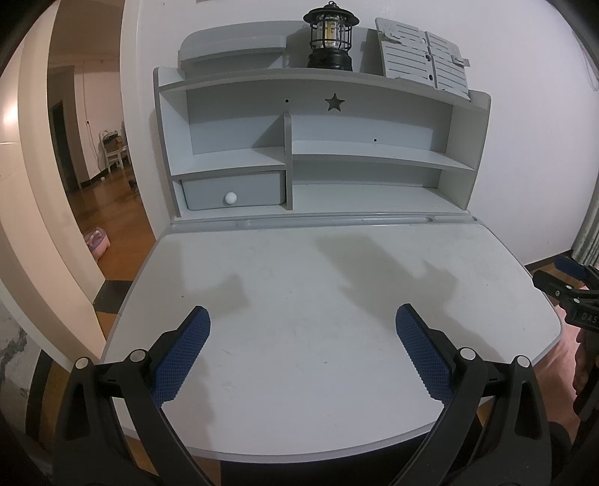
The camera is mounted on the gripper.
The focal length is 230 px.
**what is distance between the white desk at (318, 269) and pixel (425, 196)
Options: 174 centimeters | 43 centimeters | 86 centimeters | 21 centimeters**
43 centimeters

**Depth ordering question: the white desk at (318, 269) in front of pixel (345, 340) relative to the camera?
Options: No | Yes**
No

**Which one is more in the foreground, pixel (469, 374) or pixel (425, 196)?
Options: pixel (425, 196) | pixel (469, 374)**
pixel (469, 374)

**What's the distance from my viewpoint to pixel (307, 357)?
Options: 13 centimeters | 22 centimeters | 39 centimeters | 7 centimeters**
22 centimeters

